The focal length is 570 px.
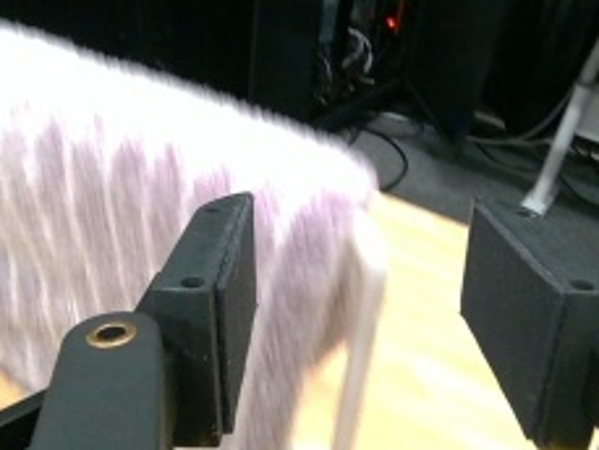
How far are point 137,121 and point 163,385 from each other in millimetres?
112

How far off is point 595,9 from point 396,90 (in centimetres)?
68.3

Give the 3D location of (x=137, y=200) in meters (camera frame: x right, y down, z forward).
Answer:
(-0.047, -0.007, 0.165)

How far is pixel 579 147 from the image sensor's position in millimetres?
1875

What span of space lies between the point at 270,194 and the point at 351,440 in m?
0.085

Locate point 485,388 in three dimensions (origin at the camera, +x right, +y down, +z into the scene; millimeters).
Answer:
(110, 97, 333)

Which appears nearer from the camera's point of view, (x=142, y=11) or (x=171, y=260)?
(x=171, y=260)

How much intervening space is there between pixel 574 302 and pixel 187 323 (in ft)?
0.167

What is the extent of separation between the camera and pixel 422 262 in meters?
0.421

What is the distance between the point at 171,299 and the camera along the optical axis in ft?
0.244

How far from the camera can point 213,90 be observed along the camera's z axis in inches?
62.39

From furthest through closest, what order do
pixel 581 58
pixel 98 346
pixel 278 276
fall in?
pixel 581 58, pixel 278 276, pixel 98 346

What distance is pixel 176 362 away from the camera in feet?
0.250

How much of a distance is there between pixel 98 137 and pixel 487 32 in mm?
1447

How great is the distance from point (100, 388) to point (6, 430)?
0.016m

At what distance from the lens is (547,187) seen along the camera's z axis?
5.060 ft

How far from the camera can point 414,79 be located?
1.965m

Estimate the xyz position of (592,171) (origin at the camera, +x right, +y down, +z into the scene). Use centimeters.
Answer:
(96.7, -17.7, 183.9)

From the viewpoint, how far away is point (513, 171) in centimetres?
179.8

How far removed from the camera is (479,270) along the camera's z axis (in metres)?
0.101

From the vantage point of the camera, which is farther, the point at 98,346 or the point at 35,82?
the point at 35,82

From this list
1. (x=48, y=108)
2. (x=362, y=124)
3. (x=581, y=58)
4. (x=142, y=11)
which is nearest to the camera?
(x=48, y=108)

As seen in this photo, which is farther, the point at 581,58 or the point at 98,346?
the point at 581,58
